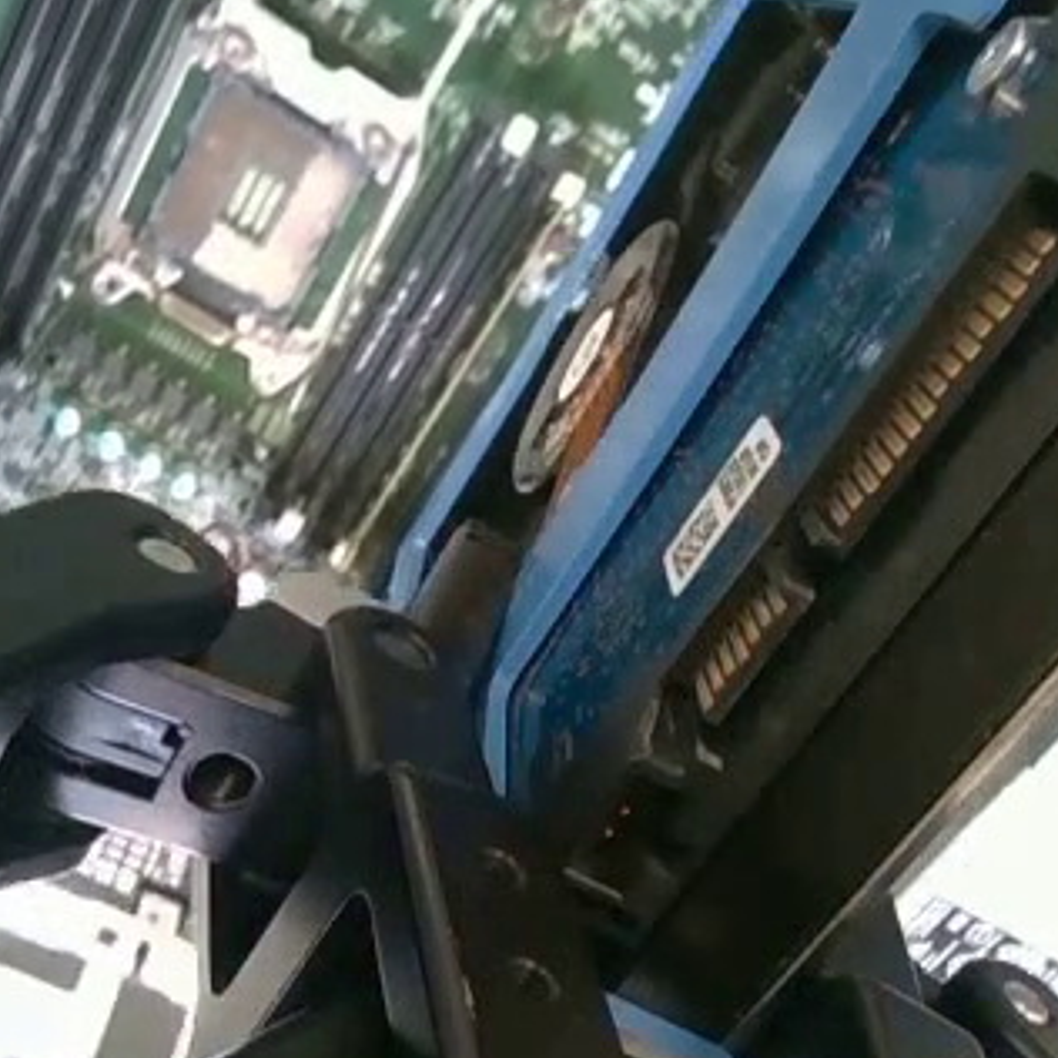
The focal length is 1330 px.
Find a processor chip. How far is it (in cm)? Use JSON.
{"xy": [259, 195], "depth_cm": 40.9}
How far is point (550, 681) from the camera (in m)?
0.13
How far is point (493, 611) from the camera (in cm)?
14.4
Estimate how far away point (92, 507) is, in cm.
10.8
